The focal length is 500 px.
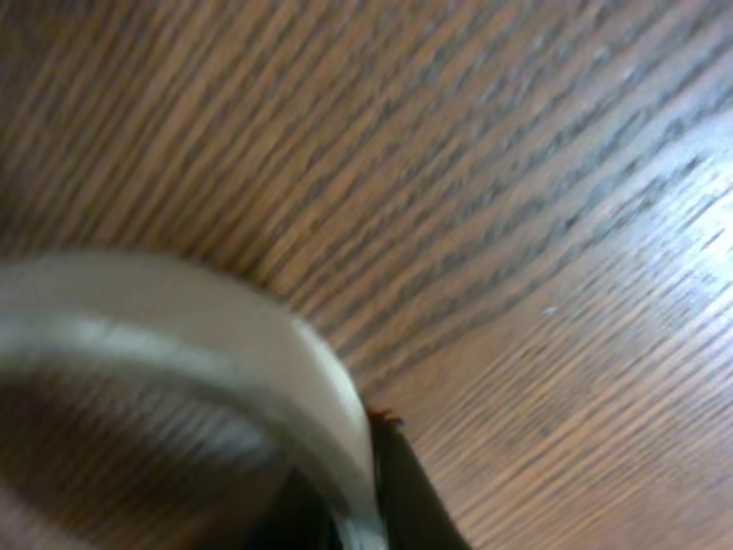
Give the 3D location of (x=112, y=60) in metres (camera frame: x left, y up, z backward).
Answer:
(0.038, 0.032, -0.072)

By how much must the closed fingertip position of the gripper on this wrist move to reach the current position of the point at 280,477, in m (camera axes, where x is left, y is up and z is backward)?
(0.016, -0.006, -0.005)

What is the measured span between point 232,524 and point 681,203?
10.5cm

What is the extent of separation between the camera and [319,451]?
74 mm

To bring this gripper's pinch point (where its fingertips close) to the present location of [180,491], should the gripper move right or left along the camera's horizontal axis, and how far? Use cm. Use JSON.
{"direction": "left", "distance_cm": 3.7}

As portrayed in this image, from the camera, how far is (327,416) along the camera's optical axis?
0.252 ft

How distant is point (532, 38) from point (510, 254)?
3.2cm

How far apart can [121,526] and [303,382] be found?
0.065 metres

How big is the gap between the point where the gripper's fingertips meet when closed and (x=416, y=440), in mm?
11

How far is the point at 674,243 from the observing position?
0.263 feet

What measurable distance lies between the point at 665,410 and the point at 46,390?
117 millimetres

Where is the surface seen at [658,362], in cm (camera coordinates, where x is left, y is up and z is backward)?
(-5.2, -1.6, -8.8)

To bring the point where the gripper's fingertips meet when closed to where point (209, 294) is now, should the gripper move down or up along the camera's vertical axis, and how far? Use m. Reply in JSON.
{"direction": "up", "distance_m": 0.031}

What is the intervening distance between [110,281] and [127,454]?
4.3cm

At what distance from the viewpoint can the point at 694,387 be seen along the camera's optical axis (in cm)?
9.0

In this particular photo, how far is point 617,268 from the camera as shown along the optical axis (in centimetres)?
8.2

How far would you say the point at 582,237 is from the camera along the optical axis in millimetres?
80

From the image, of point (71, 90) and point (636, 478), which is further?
point (636, 478)

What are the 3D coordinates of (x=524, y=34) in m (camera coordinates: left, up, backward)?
(-0.022, 0.034, -0.070)

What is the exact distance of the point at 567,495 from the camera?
9.9cm

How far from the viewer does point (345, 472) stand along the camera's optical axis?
75mm

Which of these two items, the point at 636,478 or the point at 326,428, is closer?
the point at 326,428

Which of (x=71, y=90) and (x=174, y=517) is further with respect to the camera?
(x=174, y=517)

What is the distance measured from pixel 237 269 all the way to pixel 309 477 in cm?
3.5

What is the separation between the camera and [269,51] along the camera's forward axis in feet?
0.233
